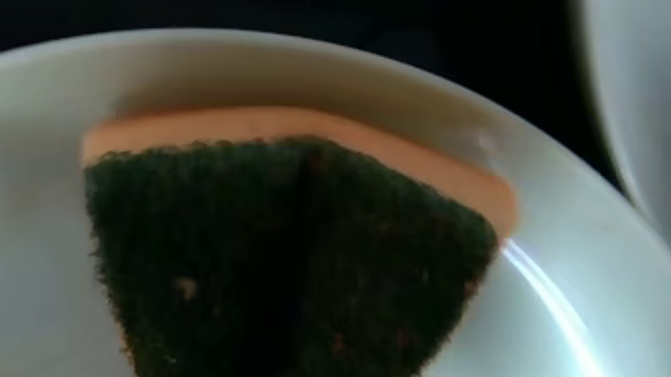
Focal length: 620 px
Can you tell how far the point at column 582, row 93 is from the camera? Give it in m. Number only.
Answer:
0.12
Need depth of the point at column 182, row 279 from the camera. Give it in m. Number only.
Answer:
0.07
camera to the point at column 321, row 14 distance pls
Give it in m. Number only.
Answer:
0.10
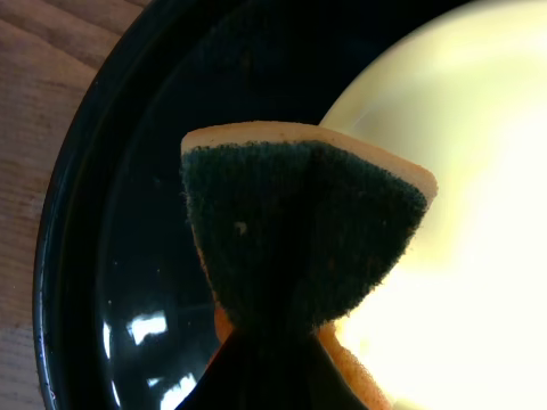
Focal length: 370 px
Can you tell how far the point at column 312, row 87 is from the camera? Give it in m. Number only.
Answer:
0.16
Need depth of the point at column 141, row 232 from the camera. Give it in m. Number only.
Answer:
0.16
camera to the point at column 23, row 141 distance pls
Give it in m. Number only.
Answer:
0.15
